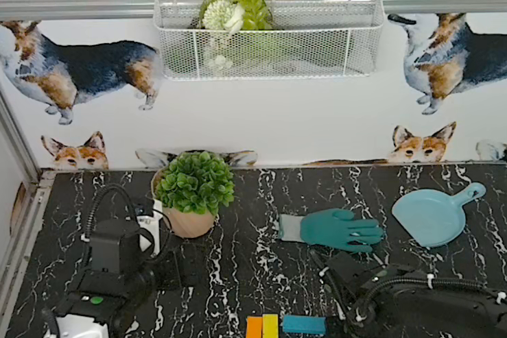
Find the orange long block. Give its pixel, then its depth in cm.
(253, 329), 96.0 cm
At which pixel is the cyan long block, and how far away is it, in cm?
(314, 325), 94.6 cm
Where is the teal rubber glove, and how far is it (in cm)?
(344, 230), 110.2 cm
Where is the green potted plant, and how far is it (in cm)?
(191, 195), 97.2 cm
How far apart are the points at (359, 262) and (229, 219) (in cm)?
30.0
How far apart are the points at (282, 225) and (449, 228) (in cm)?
36.9
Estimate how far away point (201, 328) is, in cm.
97.2
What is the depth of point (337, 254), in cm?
108.8
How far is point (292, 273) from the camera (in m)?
1.056
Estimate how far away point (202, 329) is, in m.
0.970
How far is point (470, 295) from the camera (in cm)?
58.4
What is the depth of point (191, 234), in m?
1.089
